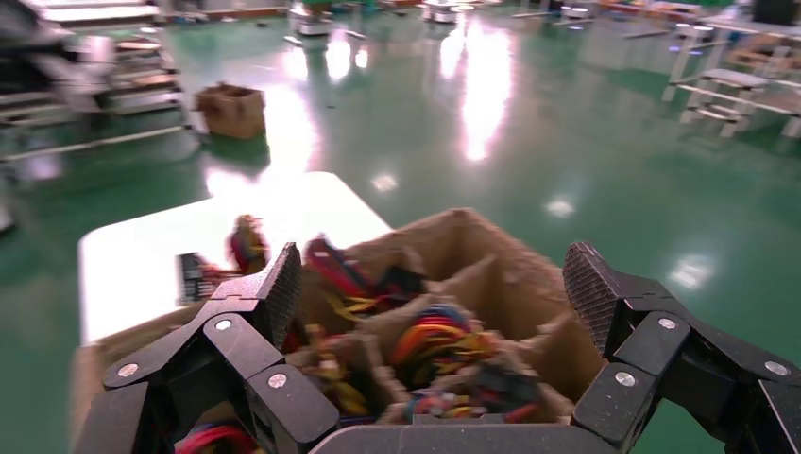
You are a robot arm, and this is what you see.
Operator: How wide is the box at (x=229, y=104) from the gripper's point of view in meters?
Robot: 0.43 metres
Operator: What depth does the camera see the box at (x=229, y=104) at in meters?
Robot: 2.76 metres
